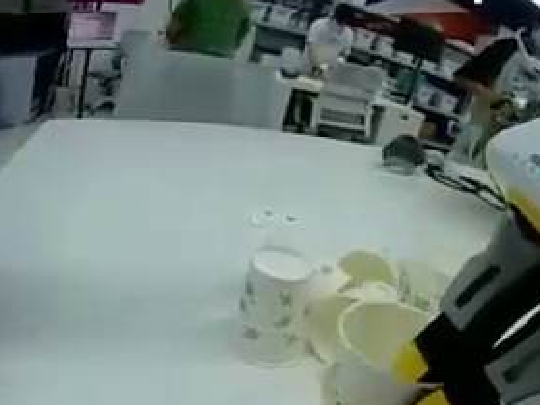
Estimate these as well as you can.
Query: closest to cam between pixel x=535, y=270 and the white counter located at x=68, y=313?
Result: pixel x=535, y=270
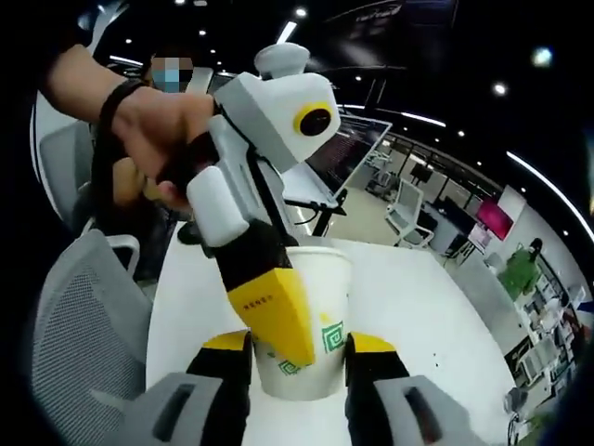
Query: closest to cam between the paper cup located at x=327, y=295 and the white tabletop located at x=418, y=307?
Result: the paper cup
